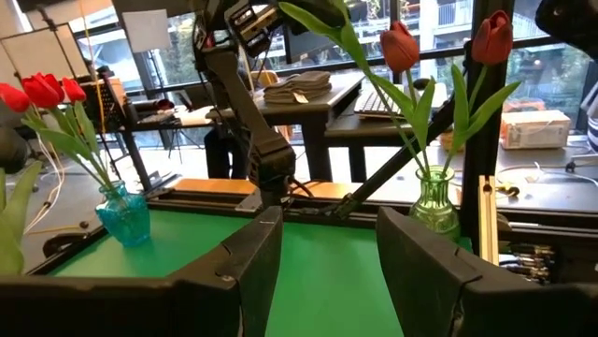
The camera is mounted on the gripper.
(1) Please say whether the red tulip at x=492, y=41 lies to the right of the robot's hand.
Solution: Yes
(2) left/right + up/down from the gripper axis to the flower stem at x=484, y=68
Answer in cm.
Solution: right: 18.6 / up: 4.9
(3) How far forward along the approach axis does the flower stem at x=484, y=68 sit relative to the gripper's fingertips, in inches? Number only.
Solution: 9.7
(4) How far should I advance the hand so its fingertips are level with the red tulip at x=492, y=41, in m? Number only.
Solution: 0.225
